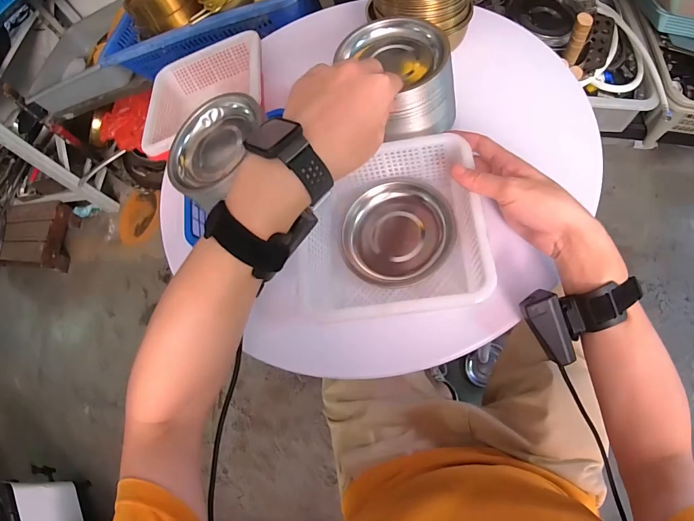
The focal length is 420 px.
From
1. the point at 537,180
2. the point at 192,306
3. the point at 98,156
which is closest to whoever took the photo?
the point at 192,306

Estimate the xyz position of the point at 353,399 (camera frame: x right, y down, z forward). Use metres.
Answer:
(0.006, 0.206, 0.592)

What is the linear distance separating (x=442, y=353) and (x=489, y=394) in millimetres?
277

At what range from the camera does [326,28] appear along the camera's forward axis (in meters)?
0.594

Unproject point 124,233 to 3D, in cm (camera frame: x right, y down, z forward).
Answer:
(-92.9, -10.2, 153.9)

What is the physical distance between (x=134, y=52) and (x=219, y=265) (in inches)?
30.76

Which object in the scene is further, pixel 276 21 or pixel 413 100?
pixel 276 21

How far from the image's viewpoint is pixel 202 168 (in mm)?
409

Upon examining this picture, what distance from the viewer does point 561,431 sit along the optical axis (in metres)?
0.434

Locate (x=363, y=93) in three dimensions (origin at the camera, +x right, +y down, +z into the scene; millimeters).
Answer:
(9, -119, 279)

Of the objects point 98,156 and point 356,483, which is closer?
point 356,483

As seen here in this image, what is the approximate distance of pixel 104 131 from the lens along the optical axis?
126.8 centimetres

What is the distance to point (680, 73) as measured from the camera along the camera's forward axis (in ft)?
2.460

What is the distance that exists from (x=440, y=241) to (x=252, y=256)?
201mm

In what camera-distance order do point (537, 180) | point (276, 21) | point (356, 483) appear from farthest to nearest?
point (276, 21), point (356, 483), point (537, 180)

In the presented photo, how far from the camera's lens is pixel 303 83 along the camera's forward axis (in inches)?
11.85

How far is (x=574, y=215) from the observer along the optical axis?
29.8 cm

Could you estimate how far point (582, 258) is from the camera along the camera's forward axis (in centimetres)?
30.4

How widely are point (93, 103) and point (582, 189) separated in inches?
52.43

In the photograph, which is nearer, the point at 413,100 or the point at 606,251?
the point at 606,251

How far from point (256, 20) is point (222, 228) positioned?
0.648m

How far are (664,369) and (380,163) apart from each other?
342 mm

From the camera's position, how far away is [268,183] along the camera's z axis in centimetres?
26.7
